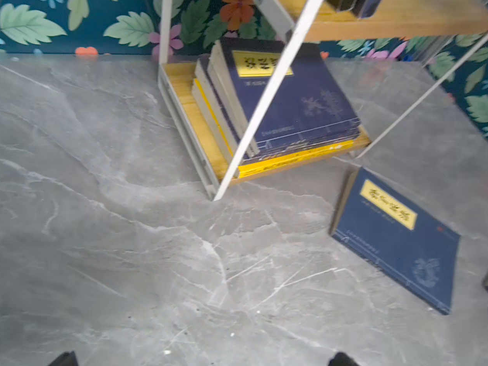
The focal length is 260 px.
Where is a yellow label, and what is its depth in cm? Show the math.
Position in the image: (387, 203)
Opposite edges: (363, 186), (414, 223)
Span in pixels = sqrt((414 - 363)**2 + (223 - 186)**2) = 63 px
Physical span ~ 9.5 cm
Depth = focal length * physical span / span in pixels = 260 * 9.5 / 63 = 39.2 cm
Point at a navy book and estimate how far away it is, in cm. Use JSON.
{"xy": [309, 114], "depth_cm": 33.0}
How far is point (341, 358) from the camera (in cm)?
8.8
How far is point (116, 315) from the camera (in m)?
0.258
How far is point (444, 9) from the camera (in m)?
0.239
